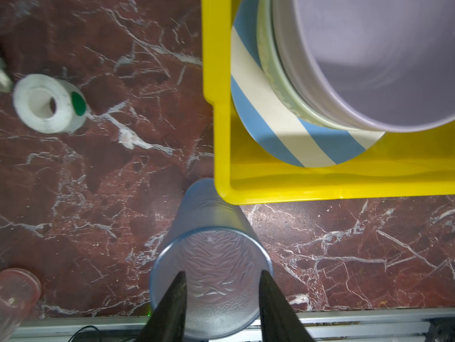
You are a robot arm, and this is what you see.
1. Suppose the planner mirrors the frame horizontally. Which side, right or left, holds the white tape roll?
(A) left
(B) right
(B) right
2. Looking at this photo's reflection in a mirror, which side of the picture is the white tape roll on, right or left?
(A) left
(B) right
(B) right
